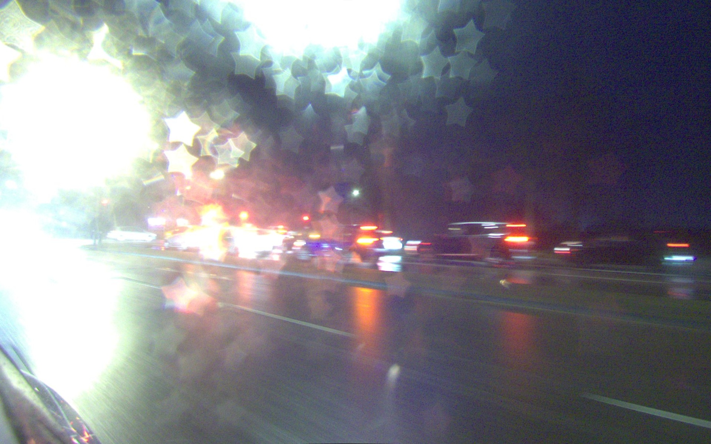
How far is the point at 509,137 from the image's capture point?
2284 cm

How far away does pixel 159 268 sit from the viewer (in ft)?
44.3

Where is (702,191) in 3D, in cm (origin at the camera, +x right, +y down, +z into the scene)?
(2149, -176, 2252)

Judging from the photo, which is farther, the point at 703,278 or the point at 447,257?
the point at 447,257

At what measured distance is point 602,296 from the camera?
22.4 ft

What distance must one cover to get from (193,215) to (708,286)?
134ft

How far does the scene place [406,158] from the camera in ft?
87.8

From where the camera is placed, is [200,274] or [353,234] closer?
[200,274]

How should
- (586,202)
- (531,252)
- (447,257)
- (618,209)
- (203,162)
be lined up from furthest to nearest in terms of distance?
(203,162) > (586,202) > (618,209) > (447,257) > (531,252)

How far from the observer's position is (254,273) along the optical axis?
12.0m

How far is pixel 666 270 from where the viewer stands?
42.4 ft

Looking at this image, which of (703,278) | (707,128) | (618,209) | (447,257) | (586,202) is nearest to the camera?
(703,278)

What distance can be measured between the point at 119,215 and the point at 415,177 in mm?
53943

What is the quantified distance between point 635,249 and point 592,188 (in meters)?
17.6

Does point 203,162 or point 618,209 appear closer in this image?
point 618,209

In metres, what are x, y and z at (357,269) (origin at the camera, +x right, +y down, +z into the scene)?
(0.22, 1.45, 11.21)

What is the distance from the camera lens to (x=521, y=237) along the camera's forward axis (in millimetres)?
12950

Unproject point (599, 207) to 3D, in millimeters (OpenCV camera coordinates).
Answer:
(19963, -1071, 29516)

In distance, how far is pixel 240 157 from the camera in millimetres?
41992

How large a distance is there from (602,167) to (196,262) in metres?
29.7

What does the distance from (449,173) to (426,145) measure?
34.0ft

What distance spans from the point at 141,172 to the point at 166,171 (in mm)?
1681

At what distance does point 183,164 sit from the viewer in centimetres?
3999
